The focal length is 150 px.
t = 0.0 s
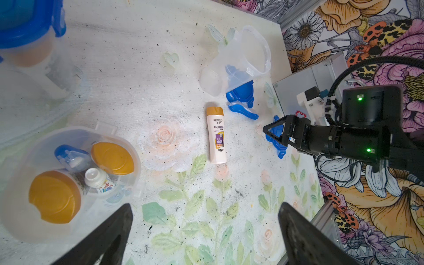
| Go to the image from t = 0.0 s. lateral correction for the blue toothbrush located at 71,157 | left |
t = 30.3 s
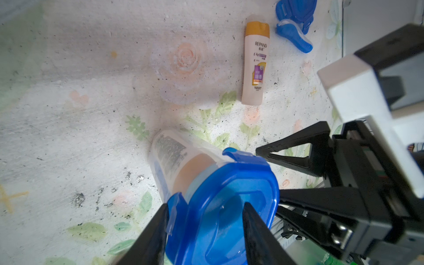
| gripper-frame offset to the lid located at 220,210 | 0.008 m to the right, 0.005 m up, 0.003 m back |
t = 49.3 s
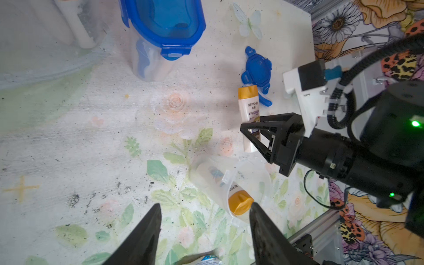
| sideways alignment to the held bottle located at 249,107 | 0.077 m to the right |
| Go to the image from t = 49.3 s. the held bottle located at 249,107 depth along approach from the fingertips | 0.195 m |
